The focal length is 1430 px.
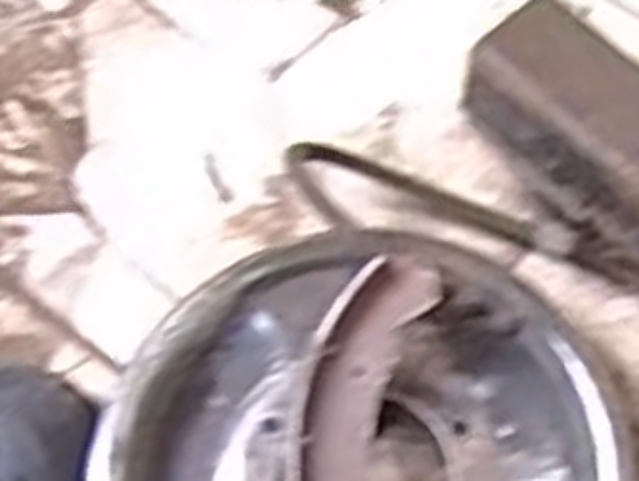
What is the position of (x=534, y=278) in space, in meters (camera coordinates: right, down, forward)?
(0.129, 0.023, 0.853)

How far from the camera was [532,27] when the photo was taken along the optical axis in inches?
29.11

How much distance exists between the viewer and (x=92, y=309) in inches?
33.27

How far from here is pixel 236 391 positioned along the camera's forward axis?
0.789 m

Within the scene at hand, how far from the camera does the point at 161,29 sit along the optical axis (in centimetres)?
94.6

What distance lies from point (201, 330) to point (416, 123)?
20.9 cm

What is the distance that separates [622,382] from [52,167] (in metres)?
0.365

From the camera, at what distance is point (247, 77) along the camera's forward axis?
36.04 inches

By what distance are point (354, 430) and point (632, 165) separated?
18.8cm

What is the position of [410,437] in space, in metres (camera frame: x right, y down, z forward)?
(0.051, 0.108, 0.800)

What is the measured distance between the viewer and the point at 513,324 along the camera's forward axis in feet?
2.544

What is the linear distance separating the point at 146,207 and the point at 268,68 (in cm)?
12.5

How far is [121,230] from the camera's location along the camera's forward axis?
86.2 centimetres

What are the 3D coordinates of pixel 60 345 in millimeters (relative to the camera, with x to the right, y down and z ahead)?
(-145, 58, 832)

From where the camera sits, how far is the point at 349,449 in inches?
28.07

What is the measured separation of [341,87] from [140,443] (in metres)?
0.272

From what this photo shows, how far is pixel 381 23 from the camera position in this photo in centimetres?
93.5

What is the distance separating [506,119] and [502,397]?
14.7 centimetres
